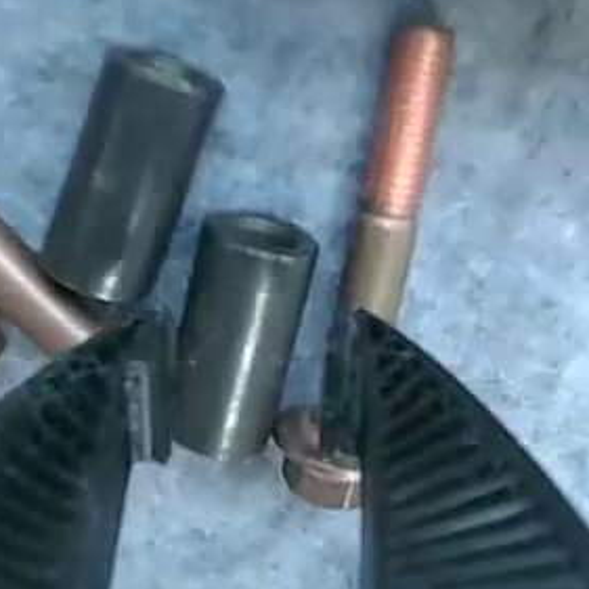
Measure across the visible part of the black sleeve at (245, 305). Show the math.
Real size ≈ 3.7 cm
Endpoints: (212, 457), (265, 214)
Size in pixels = sqrt((265 - 212)^2 + (457 - 214)^2) = 249 px
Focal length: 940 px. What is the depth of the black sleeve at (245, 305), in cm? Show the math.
Distance from the camera = focal length * real size / size in pixels = 940 * 3.7 / 249 = 14.0 cm
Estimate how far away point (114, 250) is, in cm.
13.5
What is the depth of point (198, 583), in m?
0.17
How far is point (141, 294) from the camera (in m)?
0.14
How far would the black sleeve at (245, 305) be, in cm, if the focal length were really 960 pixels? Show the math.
Distance from the camera = focal length * real size / size in pixels = 960 * 3.7 / 249 = 14.3 cm
